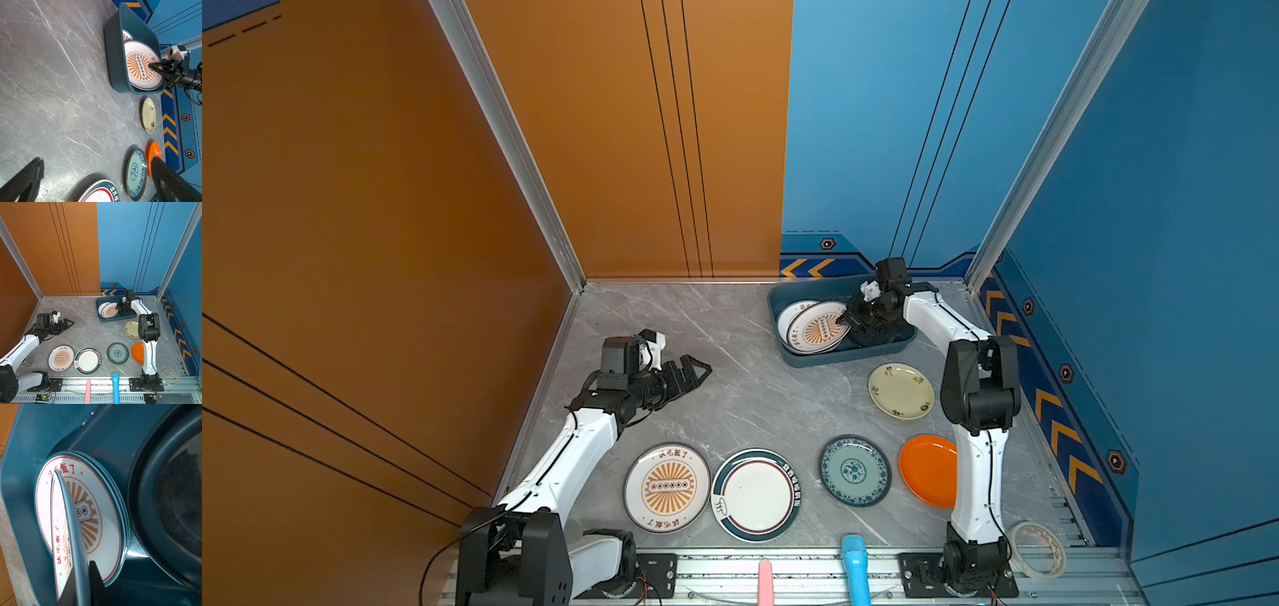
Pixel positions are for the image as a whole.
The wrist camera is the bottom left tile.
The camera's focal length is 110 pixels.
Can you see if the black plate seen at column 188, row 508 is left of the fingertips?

no

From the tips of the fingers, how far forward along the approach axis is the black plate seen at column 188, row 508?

around 16 mm

